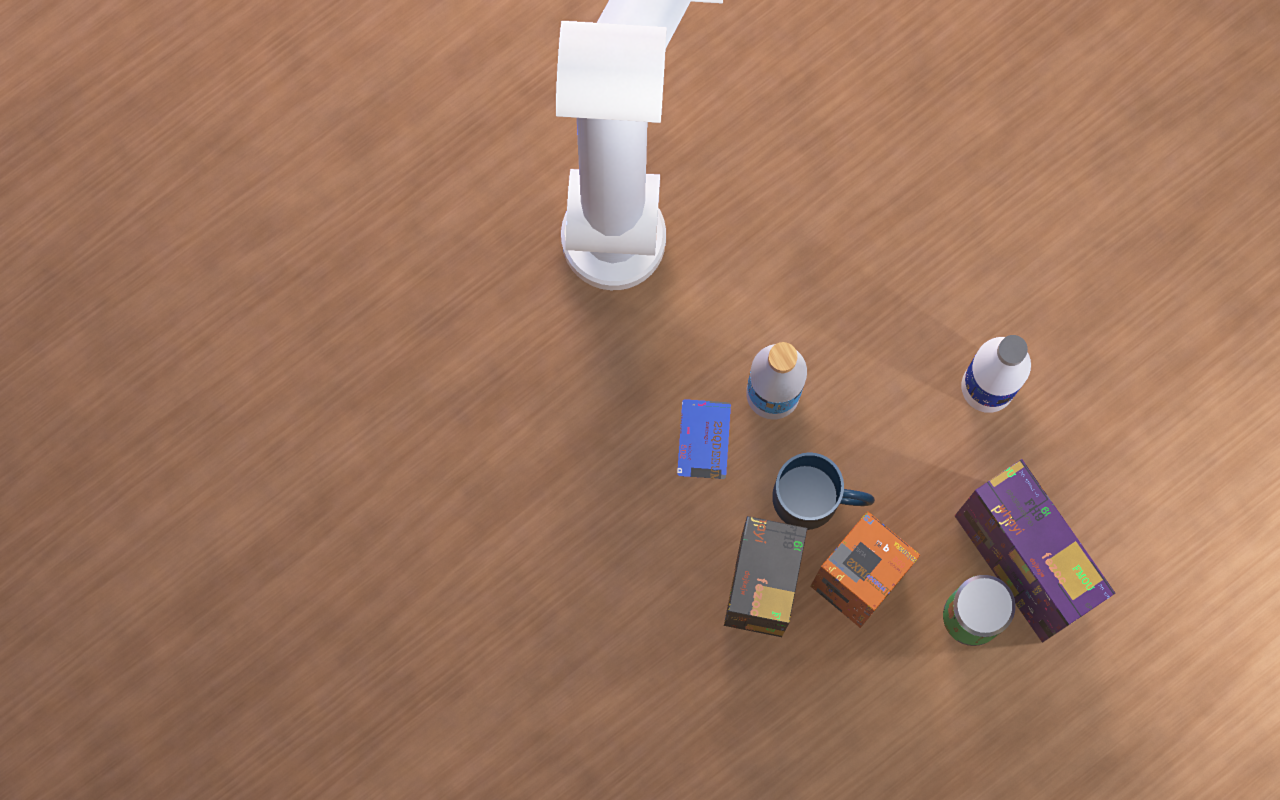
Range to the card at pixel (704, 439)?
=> 349 cm.
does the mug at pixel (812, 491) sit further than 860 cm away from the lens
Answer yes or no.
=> No.
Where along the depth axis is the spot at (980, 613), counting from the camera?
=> 334 cm.
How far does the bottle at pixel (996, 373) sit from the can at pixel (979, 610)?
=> 25 cm.
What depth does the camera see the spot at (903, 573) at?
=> 326 cm.
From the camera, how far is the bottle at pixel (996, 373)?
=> 333 cm.
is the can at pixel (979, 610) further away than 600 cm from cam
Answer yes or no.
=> No.
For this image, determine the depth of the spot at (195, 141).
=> 354 cm.
